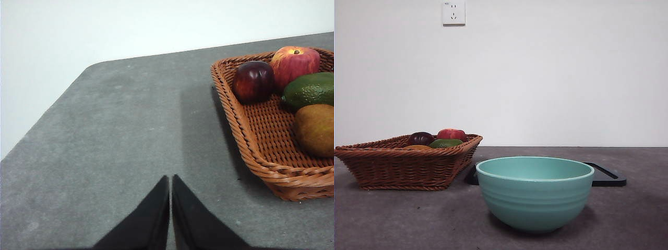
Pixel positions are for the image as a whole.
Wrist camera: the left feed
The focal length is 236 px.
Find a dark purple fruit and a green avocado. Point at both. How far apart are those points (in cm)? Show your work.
Dark purple fruit: pixel (254, 81), depth ≈ 34.6 cm
Green avocado: pixel (311, 90), depth ≈ 30.6 cm
Gap across the image ≈ 6.2 cm
Depth gap = 34.6 - 30.6 = 4.0 cm
Distance = √(gap across the image² + depth gap²) = √(6.2² + 4.0²) = 7.4 cm
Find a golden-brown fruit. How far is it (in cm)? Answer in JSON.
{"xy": [316, 129], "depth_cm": 24.0}
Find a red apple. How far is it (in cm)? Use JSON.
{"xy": [295, 61], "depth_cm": 34.1}
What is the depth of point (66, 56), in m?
0.705
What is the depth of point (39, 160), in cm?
34.3
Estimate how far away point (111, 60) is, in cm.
71.6
